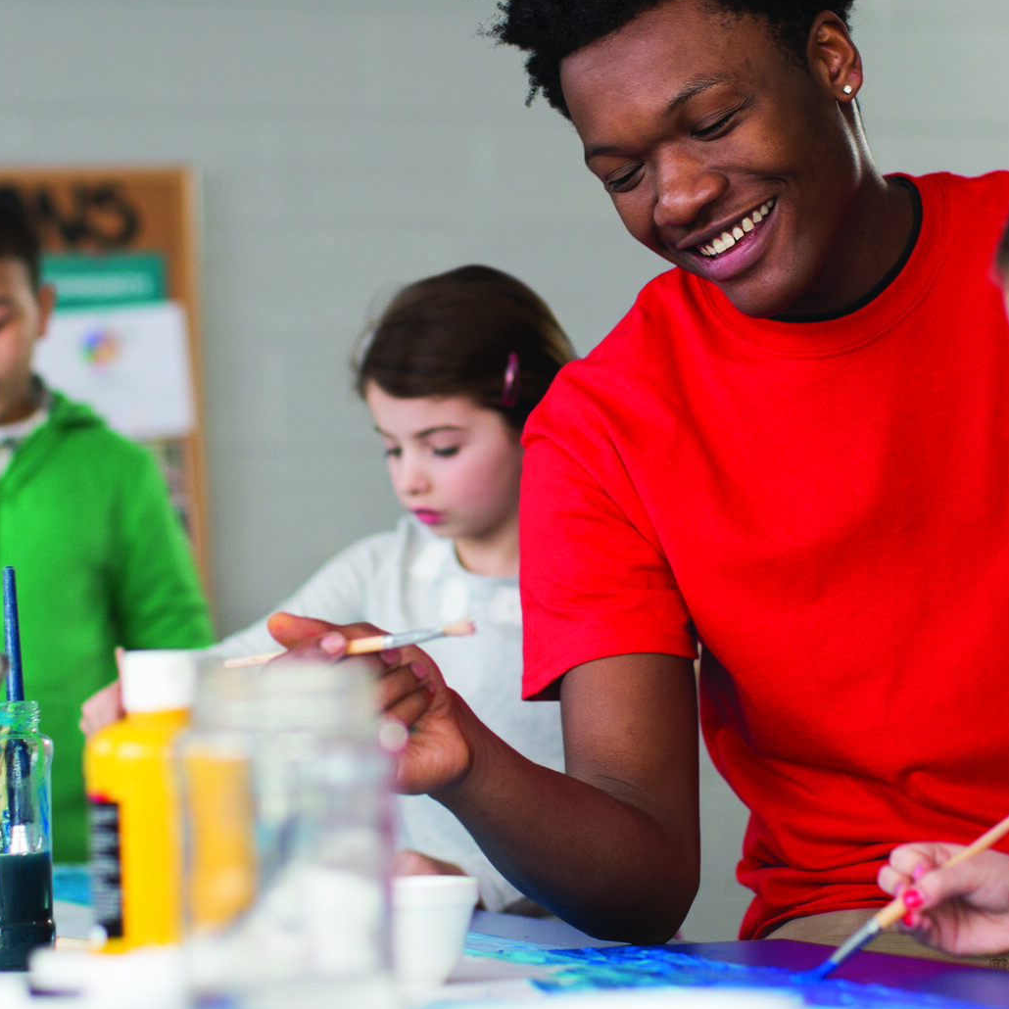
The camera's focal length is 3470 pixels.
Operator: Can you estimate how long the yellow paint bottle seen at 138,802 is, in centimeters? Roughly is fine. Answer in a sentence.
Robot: Measured along its longest side, the yellow paint bottle seen at 138,802 is about 14 centimeters.
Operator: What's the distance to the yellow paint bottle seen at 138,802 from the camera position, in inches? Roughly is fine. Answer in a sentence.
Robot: The yellow paint bottle seen at 138,802 appears at a camera distance of 61 inches.
